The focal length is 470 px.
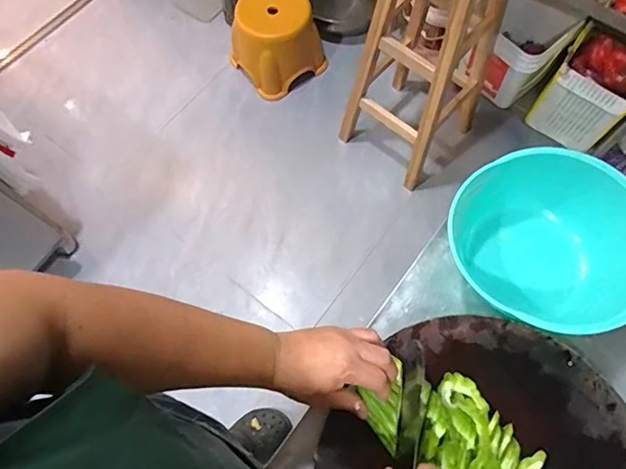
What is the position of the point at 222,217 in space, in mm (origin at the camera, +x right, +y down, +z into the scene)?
(-271, -51, 1418)

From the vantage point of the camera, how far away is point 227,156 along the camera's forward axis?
1.488 metres

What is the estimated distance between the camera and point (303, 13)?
1.417 meters

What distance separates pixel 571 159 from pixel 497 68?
0.863 m

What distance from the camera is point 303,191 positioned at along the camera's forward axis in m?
1.447

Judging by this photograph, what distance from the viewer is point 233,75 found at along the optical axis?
61.78 inches

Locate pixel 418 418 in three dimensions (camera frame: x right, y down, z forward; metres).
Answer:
(0.108, 0.189, 0.487)

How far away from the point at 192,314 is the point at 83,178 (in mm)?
1310

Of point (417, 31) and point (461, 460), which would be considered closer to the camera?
point (461, 460)

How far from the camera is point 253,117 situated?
4.987ft

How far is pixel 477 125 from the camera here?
151.7 cm

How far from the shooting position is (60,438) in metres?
0.211

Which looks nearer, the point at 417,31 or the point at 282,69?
the point at 417,31

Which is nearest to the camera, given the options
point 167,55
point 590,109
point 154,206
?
point 590,109

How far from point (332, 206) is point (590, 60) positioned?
2.566 feet

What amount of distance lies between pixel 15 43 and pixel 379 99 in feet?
4.264

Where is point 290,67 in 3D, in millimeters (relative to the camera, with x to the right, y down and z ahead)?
(-73, -530, 1507)

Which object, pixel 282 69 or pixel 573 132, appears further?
pixel 282 69

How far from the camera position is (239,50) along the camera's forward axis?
1519 millimetres

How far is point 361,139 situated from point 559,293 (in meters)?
0.992

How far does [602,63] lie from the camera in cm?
123.1

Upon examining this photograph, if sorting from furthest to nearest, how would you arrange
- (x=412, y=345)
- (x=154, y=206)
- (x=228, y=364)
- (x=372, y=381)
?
(x=154, y=206), (x=412, y=345), (x=372, y=381), (x=228, y=364)

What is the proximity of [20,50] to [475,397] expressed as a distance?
1878 millimetres
